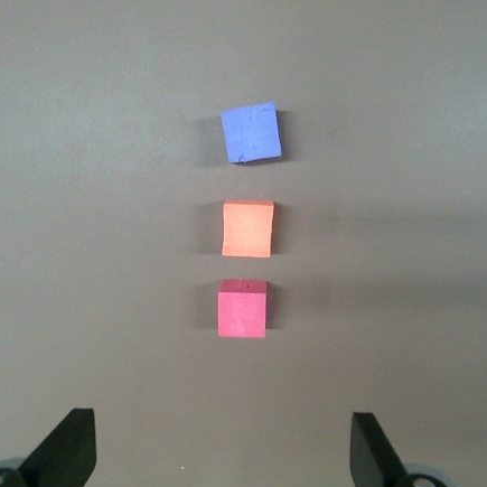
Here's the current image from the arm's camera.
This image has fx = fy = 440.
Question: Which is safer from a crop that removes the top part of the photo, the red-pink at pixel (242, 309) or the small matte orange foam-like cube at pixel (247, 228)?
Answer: The red-pink

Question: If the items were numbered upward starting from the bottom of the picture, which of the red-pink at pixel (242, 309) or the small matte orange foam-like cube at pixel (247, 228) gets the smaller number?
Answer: The red-pink

